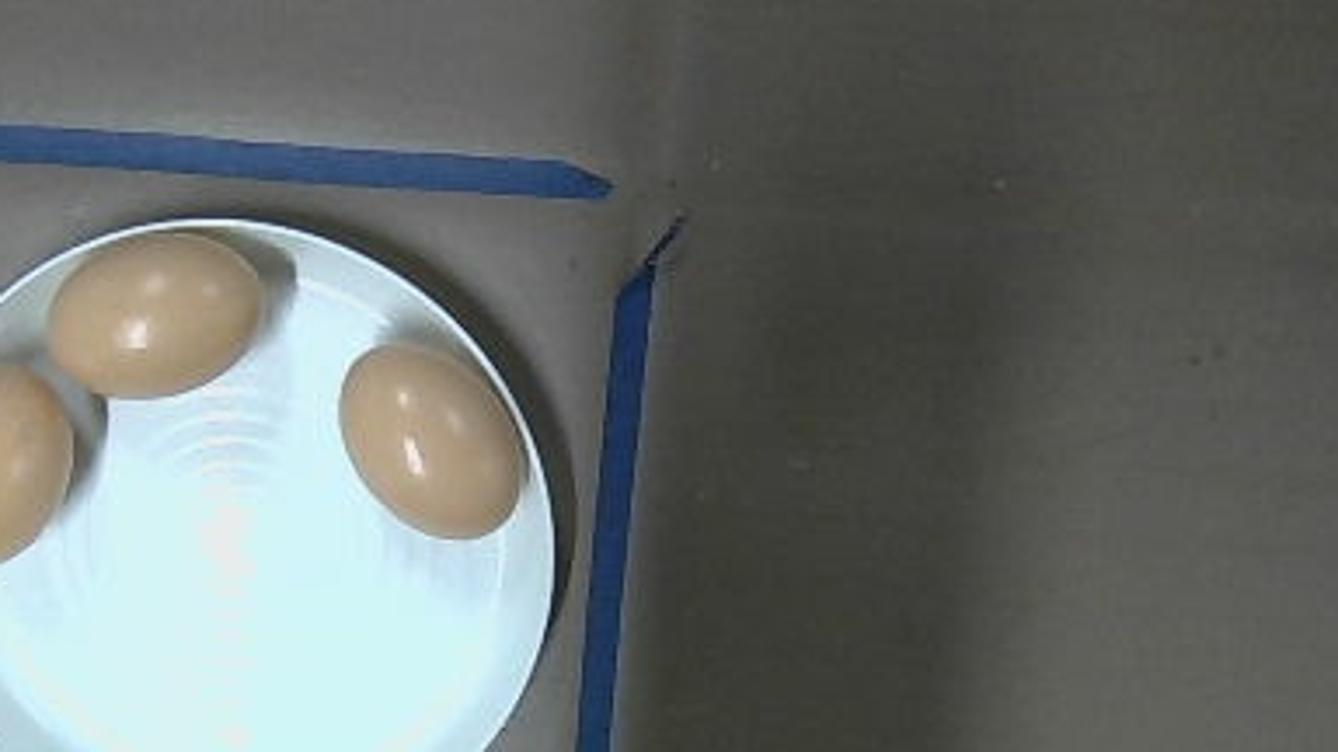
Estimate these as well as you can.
In the real world, how wide is the brown egg @ [151, 322], in m? Answer in a sentence.

Measured across, the brown egg @ [151, 322] comes to 0.054 m.

